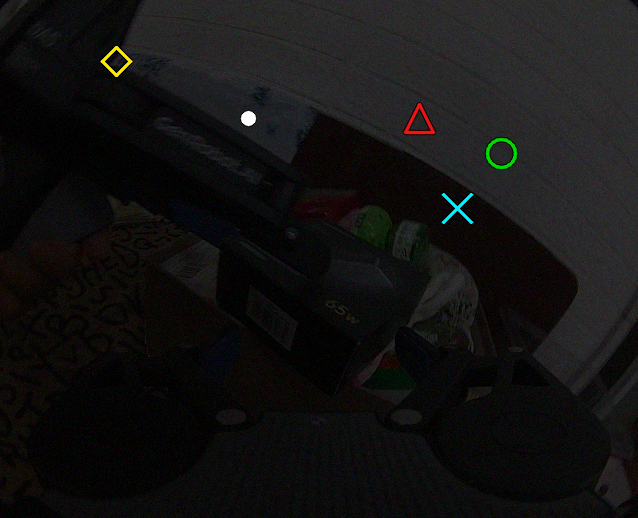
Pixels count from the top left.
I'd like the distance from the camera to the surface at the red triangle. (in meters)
0.361 metres.
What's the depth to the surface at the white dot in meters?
0.383 metres.
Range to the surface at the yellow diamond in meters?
0.391 metres.
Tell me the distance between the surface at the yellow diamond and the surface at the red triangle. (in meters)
0.602 metres.
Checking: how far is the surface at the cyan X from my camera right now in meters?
0.360 metres.
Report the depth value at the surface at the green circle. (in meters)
0.347 metres.
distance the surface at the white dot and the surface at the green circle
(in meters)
0.369 metres.
